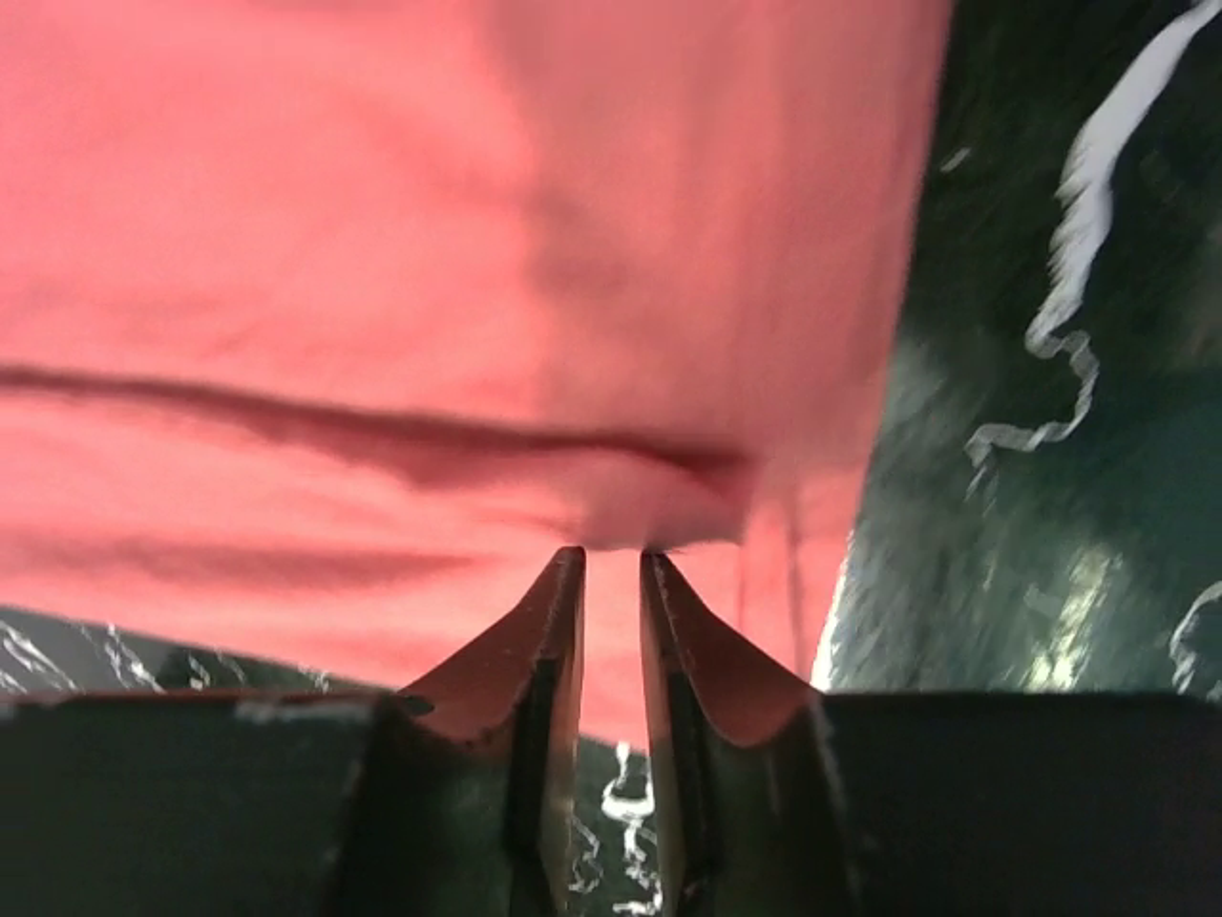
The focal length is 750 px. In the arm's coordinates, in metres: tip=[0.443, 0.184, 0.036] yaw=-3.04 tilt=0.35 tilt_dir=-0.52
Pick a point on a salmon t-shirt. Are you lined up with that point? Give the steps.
Salmon t-shirt: at (396, 300)
Spot straight below the gripper: (630, 514)
Offset right in the image ≈ -0.050 m
Offset up in the image ≈ 0.041 m
Image right, in the arm's axes = (cos(yaw), sin(yaw)) = (cos(-3.04), sin(-3.04)) = (-0.995, -0.101)
Image up, in the arm's axes = (-sin(yaw), cos(yaw)) = (0.101, -0.995)
Move = offset right × image right + offset up × image up = -0.050 × (-0.995, -0.101) + 0.041 × (0.101, -0.995) = (0.054, -0.036) m
Target = tip + move = (0.443, 0.184) + (0.054, -0.036) = (0.497, 0.148) m
Distance to move = √(0.054² + (-0.036)²) = 0.065 m
Lined up (within 0.02 m)? 0.065 ≥ 0.02, so no
